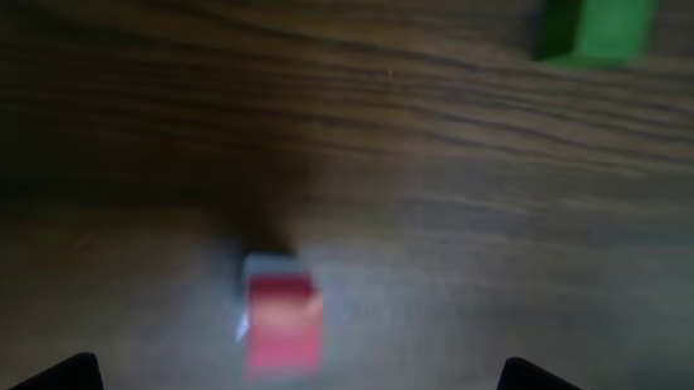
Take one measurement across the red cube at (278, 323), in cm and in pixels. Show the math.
Physical size ≈ 2.6 cm
Opposite edges: (249, 323), (322, 323)
Size in pixels = 322 - 249 = 73 px
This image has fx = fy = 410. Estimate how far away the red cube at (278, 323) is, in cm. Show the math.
Distance from the camera = focal length × physical size / size in pixels = 410 × 2.6 / 73 = 14.6 cm
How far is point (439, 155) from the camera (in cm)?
18.6
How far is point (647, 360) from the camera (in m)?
0.22
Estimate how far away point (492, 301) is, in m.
0.20
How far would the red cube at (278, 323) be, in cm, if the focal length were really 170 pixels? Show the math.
Distance from the camera = focal length × physical size / size in pixels = 170 × 2.6 / 73 = 6.1 cm
